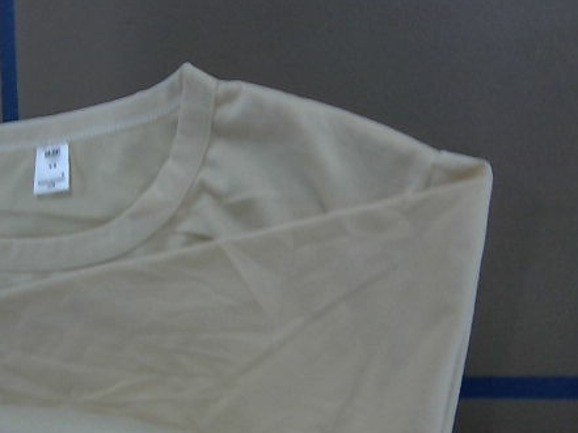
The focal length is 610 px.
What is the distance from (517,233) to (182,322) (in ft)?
0.540

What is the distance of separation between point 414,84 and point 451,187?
0.170ft

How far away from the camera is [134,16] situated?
0.315 meters

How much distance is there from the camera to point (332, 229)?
0.286m

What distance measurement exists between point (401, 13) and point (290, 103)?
0.220ft

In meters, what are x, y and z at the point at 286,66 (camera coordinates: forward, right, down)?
(0.296, -0.001, -0.074)

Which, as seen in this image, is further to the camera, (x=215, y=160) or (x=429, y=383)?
(x=215, y=160)

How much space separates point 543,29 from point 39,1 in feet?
0.848

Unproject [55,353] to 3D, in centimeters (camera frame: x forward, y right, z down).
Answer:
(32.1, -12.3, 7.3)

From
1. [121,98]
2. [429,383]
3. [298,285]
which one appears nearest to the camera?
[429,383]

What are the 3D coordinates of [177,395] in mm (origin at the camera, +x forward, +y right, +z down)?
(303, -55, 89)

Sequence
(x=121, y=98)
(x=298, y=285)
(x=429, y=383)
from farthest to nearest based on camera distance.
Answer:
(x=121, y=98), (x=298, y=285), (x=429, y=383)

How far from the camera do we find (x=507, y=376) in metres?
0.272

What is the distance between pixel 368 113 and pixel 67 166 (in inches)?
6.33

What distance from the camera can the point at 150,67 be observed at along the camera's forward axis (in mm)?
313

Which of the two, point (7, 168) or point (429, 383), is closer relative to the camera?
point (429, 383)

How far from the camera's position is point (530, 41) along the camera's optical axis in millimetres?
271

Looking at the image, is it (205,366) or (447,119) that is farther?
(205,366)

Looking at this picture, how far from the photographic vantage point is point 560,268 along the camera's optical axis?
26.7cm

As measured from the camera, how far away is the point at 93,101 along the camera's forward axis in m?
0.320

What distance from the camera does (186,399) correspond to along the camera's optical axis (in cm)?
30.1

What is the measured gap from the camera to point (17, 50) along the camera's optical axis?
1.086ft

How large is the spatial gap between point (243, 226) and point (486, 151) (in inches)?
4.67
